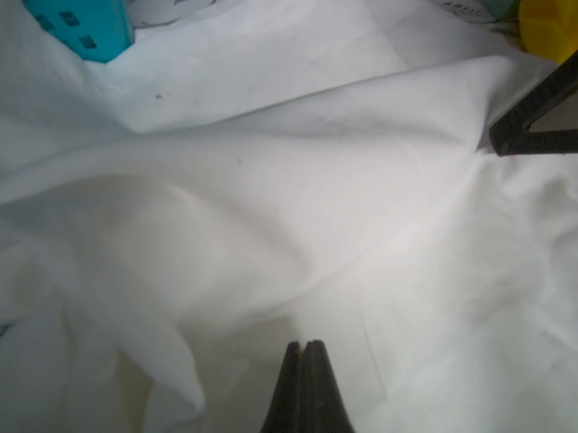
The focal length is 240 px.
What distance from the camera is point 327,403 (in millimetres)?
63

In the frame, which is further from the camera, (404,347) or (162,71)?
(162,71)

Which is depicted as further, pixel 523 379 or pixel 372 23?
pixel 372 23

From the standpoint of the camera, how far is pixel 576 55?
0.09 metres

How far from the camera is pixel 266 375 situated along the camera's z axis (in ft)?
0.35

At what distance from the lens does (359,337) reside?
0.11m

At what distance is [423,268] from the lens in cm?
12.0

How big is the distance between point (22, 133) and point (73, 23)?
58 mm

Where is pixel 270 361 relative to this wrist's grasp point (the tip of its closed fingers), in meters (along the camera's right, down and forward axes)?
(-0.014, 0.010, 0.012)

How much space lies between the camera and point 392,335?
11.3 cm

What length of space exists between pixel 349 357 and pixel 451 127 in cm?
11.4

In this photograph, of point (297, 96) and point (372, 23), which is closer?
point (297, 96)

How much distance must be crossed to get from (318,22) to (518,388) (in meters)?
0.23

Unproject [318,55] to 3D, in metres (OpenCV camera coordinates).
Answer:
(0.021, -0.103, 0.163)

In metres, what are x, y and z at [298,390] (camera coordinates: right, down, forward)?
(0.003, 0.047, 0.069)

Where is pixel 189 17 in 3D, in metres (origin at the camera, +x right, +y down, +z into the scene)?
(-0.065, -0.123, 0.163)

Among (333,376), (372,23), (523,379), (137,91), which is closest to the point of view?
(333,376)

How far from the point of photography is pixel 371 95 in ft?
0.38

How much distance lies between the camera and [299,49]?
16.3 cm

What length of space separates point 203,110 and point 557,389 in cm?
22.2

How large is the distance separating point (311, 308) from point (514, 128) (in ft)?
0.40

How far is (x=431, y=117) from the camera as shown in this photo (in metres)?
0.11

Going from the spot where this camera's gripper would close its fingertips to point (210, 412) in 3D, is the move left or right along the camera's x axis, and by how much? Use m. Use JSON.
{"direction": "left", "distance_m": 0.037}

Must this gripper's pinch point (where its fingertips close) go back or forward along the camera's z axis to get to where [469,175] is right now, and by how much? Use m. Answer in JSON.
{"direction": "forward", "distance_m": 0.037}

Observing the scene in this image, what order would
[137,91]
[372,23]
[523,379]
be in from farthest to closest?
[372,23] > [137,91] > [523,379]

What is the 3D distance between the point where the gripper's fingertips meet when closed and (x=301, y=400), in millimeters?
27

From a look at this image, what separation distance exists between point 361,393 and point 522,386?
75 millimetres
